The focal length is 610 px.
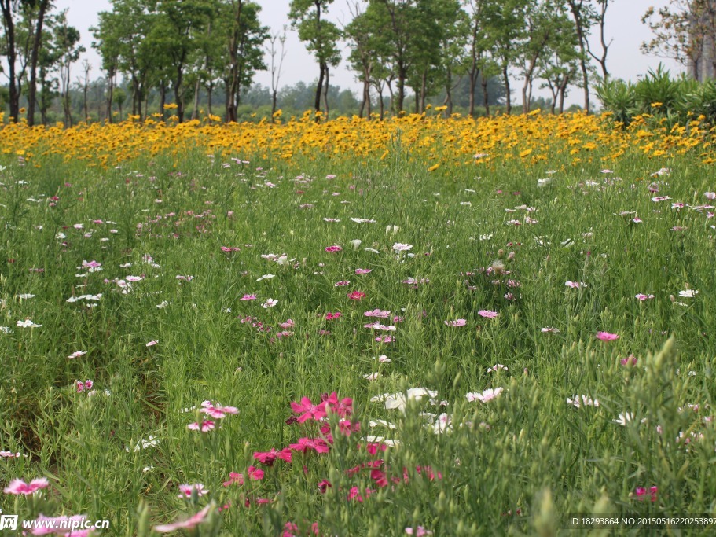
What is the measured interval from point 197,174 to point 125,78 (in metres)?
59.0

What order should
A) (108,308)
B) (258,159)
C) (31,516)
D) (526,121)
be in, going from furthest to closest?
1. (526,121)
2. (258,159)
3. (108,308)
4. (31,516)

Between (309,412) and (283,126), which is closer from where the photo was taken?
(309,412)

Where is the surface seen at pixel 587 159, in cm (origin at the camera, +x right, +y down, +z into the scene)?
(279, -133, 752)

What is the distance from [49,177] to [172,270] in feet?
13.0

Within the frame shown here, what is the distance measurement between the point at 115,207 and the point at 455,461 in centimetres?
474

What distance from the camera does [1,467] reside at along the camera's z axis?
2220 mm

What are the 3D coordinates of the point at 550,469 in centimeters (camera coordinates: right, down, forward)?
(46, 48, 148)

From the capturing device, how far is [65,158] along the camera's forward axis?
8993mm

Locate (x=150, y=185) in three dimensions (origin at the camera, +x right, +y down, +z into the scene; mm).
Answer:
(-2392, -951, 7020)

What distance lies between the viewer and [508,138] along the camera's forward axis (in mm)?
8253

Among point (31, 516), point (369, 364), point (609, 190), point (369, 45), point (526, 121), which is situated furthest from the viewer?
point (369, 45)

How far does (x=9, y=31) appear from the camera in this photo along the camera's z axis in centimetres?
2433

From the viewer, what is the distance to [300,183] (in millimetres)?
6228

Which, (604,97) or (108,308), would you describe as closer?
(108,308)

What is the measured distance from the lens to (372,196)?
4366mm

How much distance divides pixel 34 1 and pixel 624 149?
2786 centimetres

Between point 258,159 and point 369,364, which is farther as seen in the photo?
point 258,159

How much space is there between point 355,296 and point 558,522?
74.2 inches

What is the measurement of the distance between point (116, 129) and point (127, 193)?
19.7 ft

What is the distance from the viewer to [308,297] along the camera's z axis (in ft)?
10.6

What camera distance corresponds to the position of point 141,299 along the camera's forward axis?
3.52 metres

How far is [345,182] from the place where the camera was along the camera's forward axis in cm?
634
